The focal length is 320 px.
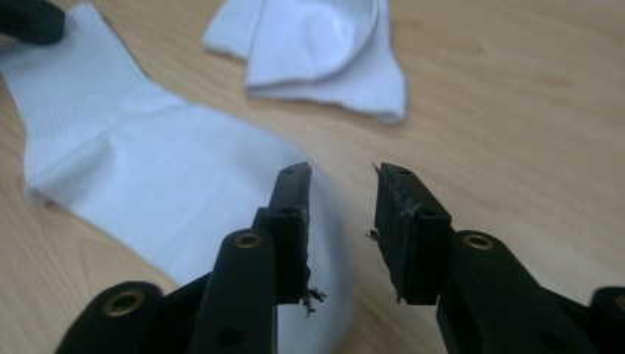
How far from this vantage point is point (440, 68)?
0.190 metres

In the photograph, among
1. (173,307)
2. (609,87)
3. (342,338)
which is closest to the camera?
(173,307)

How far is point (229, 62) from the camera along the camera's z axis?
0.202 m

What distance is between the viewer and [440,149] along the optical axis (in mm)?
164

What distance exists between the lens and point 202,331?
0.049 meters

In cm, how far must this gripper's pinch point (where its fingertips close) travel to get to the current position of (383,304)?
5.3

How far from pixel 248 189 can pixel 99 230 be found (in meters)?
0.074

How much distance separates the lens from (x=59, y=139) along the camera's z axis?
0.585ft

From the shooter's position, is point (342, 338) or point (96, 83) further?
point (96, 83)

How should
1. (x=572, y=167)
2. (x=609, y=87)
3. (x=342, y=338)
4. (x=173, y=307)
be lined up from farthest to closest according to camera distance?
(x=609, y=87) > (x=572, y=167) > (x=342, y=338) > (x=173, y=307)

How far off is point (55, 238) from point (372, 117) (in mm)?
170

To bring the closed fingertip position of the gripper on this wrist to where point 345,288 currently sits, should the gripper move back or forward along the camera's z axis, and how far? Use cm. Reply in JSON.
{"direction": "forward", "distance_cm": 2.2}

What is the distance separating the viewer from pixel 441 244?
2.91 inches

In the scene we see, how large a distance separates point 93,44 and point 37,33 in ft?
0.093

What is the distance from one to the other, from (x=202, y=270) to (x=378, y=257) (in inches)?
3.02

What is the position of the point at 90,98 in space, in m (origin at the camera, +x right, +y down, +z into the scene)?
(-0.133, -0.047, 0.192)

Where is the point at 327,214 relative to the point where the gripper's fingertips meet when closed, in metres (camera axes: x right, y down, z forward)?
(-0.001, 0.011, 0.038)

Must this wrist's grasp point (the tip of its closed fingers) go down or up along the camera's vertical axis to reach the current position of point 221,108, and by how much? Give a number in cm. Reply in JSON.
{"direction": "up", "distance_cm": 4.6}

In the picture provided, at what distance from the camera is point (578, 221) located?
0.468 ft

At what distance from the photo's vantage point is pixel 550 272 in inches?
5.24

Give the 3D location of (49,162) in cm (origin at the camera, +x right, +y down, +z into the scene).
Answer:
(-14.1, -0.7, 17.1)

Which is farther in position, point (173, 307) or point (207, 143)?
point (207, 143)

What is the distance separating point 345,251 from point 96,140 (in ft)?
0.486

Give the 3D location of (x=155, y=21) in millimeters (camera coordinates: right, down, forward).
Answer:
(-111, -111, 227)

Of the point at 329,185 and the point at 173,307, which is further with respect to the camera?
the point at 329,185

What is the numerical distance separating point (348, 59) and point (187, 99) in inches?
3.79

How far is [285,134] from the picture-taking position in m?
0.174
